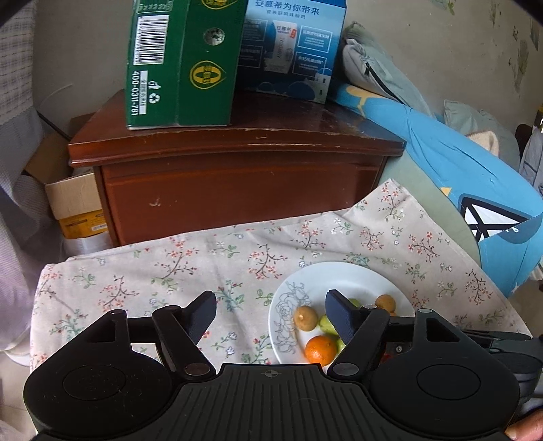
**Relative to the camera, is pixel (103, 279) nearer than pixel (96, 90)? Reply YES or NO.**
YES.

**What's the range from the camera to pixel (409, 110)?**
0.375 metres.

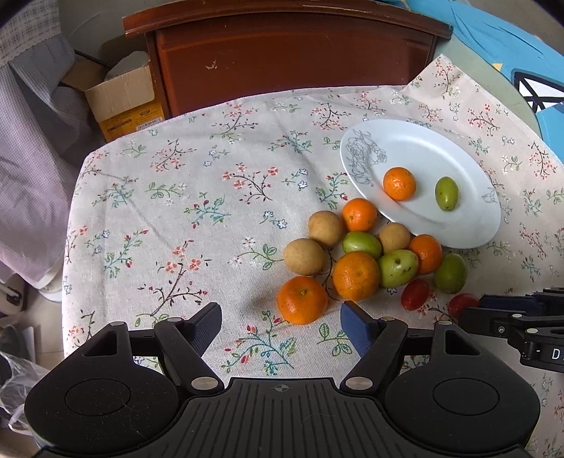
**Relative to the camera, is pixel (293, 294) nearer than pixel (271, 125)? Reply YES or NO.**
YES.

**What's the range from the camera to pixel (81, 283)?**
0.181 metres.

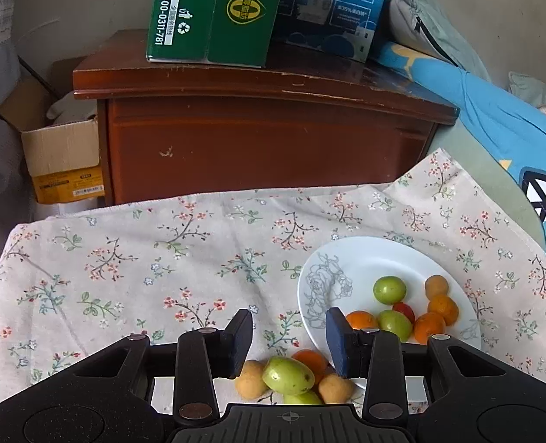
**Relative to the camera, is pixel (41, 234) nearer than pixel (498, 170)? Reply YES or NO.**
YES.

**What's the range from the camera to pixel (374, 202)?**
0.449 metres.

